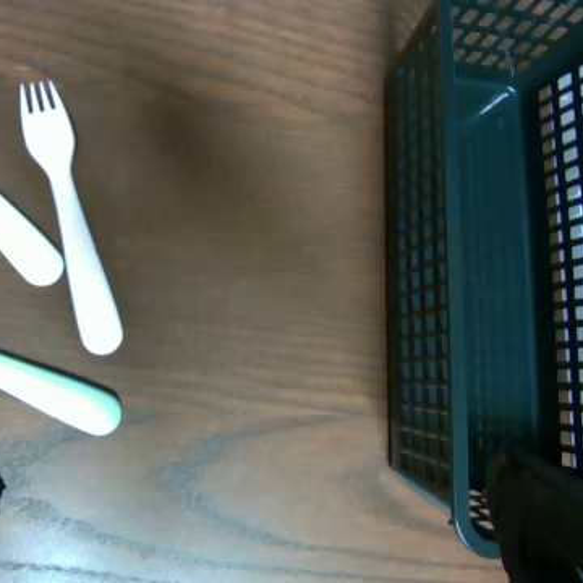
Keeping the gripper fixed, which way in the image must the fork at (44, 115) be moved to line up with it: left or right?

right

To come in line with the gripper, should the black basket at (536, 355) be moved right or left in this photo?

left

Picture-wise, is the fork at (44, 115) up or down from the black basket at (536, 355)?

up

Determine whether a 34 cm forward translation of the gripper moves the fingertips beyond the point level with the black basket at (536, 355). (yes/no)

Yes.

